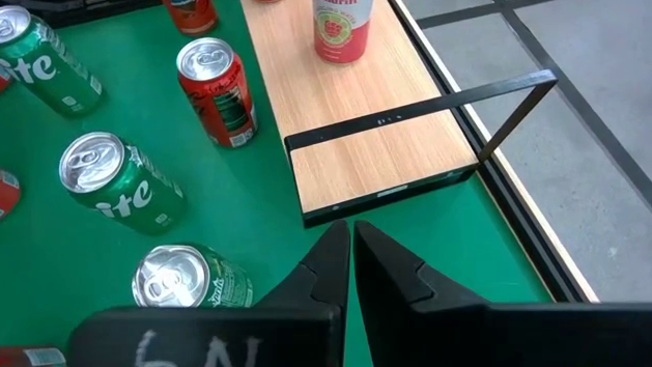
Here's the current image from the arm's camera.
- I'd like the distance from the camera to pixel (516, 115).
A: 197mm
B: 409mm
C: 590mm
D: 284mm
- D
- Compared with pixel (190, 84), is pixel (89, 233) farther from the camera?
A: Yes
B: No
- A
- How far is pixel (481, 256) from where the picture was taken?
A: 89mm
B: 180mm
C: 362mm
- C
